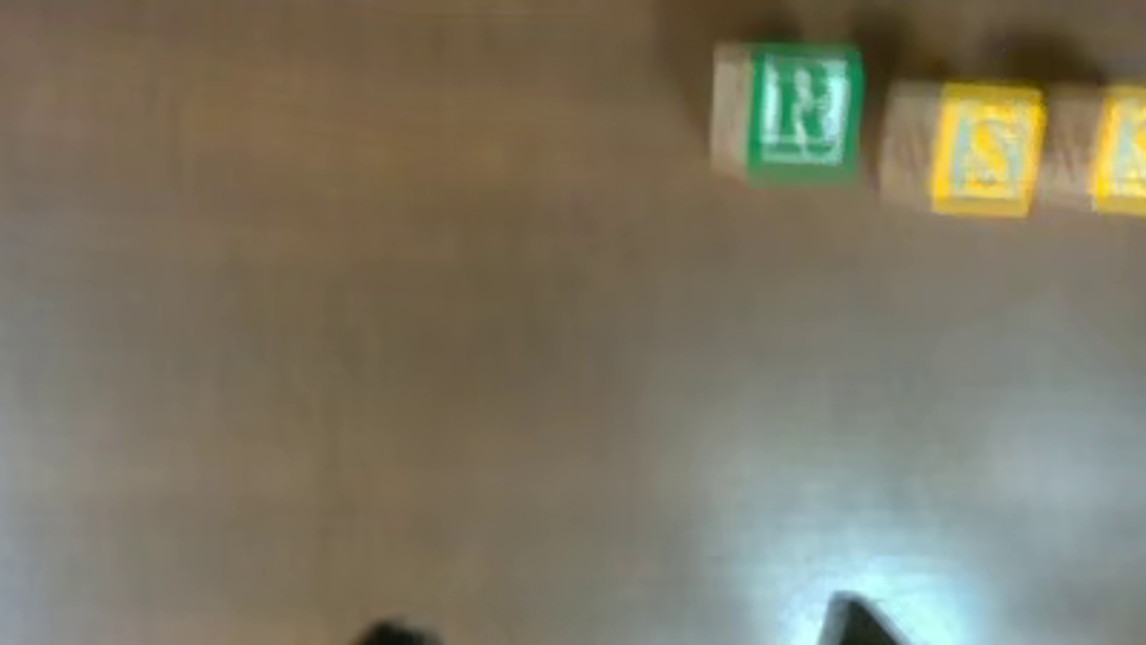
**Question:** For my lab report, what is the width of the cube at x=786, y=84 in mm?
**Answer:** 41 mm

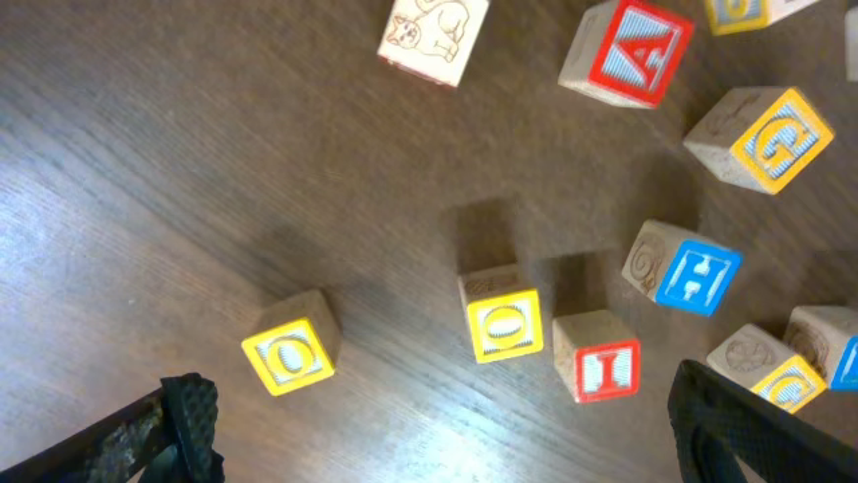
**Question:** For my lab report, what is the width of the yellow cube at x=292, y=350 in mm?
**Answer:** 41 mm

